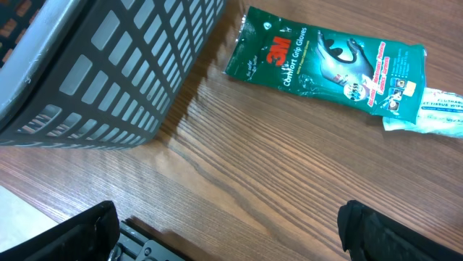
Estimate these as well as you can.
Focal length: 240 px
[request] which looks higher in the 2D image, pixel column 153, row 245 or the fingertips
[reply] the fingertips
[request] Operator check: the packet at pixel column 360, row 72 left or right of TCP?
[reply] right
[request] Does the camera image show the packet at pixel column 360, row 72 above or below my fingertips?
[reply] above
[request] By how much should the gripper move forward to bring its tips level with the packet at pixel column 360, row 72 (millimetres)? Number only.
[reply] 304
